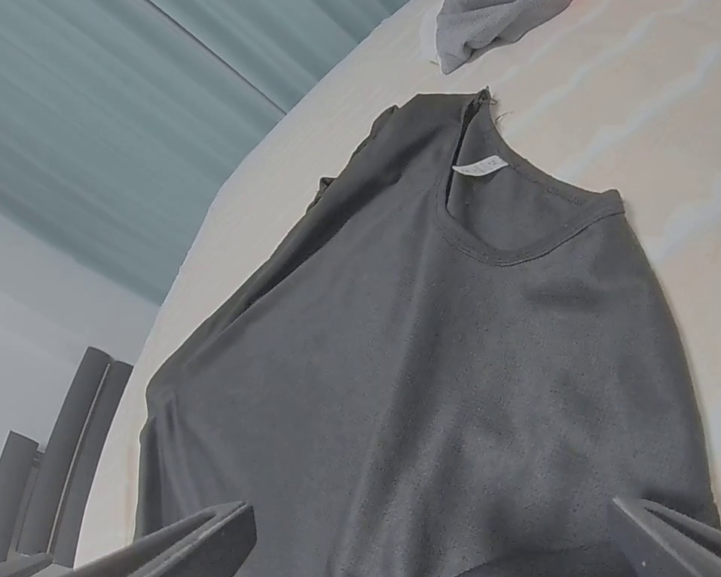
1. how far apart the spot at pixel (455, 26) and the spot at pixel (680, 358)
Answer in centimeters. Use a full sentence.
Measured point to point, the spot at pixel (455, 26) and the spot at pixel (680, 358) are 41.5 cm apart.
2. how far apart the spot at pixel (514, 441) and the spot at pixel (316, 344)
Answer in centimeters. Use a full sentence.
Measured point to point, the spot at pixel (514, 441) and the spot at pixel (316, 344) are 17.8 cm apart.
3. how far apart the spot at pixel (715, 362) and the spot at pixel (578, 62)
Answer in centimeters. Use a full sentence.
Measured point to point, the spot at pixel (715, 362) and the spot at pixel (578, 62) are 24.2 cm apart.
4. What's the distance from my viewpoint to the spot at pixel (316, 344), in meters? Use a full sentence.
In camera coordinates, the spot at pixel (316, 344) has a depth of 0.287 m.
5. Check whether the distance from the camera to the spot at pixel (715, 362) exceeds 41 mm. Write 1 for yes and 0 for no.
1
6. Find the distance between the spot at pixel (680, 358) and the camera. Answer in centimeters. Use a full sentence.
The camera is separated from the spot at pixel (680, 358) by 10.3 cm.
